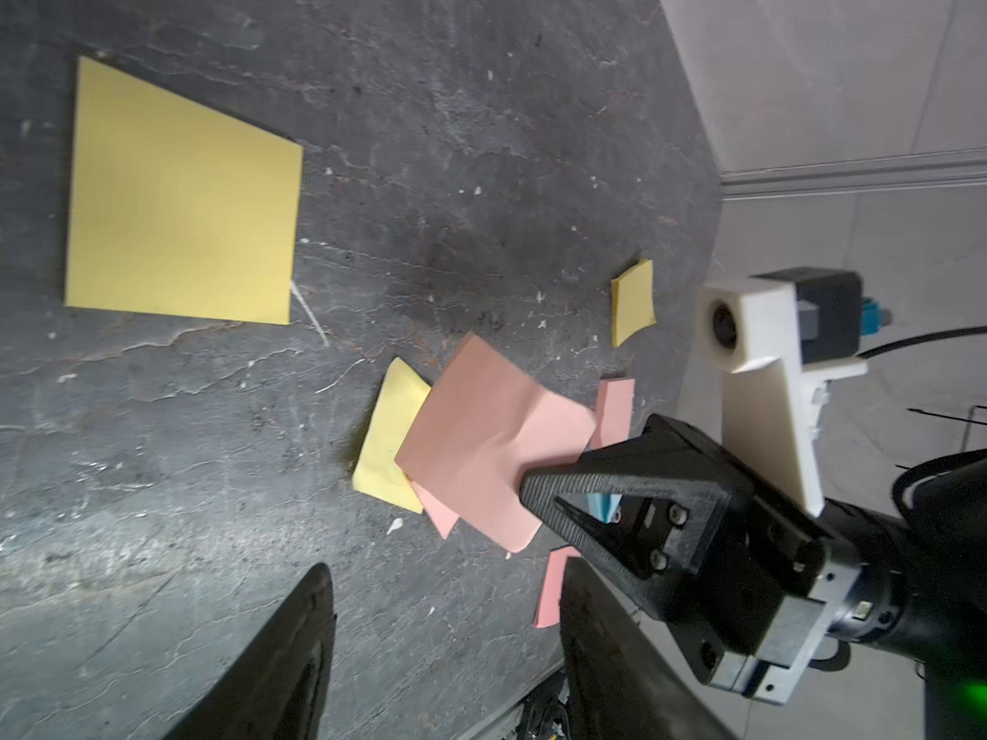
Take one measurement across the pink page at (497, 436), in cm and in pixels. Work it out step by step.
Physical span: about 6.4 cm
Edge pixels: (450, 509), (535, 381)
Span in the image = sqrt((535 - 450)^2 + (509 - 381)^2) = 154 px
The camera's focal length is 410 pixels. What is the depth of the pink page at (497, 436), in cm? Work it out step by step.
Depth = focal length * physical span / span in the image = 410 * 6.4 / 154 = 17.0 cm
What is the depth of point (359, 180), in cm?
21.3
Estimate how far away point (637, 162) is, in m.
0.448
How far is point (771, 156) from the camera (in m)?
0.672
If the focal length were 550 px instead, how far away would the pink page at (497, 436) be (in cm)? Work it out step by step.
Depth = focal length * physical span / span in the image = 550 * 6.4 / 154 = 22.9 cm
